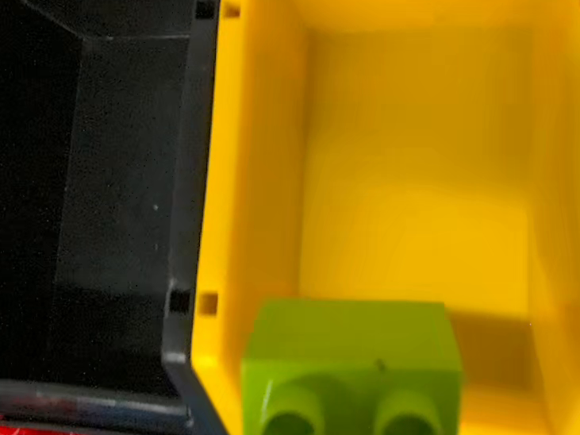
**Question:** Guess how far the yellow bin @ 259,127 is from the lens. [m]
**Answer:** Maybe 0.179 m.

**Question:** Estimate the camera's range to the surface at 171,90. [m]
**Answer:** Estimated at 0.262 m.

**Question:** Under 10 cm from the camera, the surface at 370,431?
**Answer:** Yes.

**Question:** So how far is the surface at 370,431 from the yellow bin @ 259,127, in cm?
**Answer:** Straight line: 12.2 cm.

